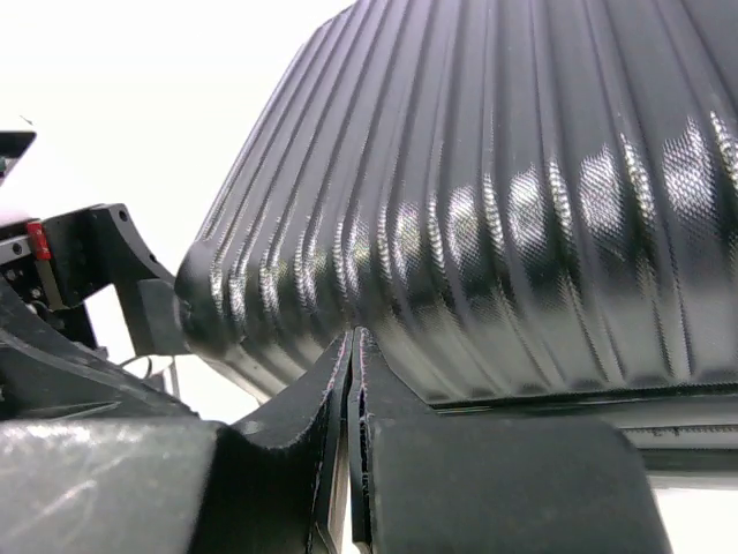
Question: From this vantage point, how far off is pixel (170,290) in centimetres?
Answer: 28.0 centimetres

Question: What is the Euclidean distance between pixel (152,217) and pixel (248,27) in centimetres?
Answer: 30.9 centimetres

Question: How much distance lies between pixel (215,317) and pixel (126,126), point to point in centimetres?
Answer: 52.9 centimetres

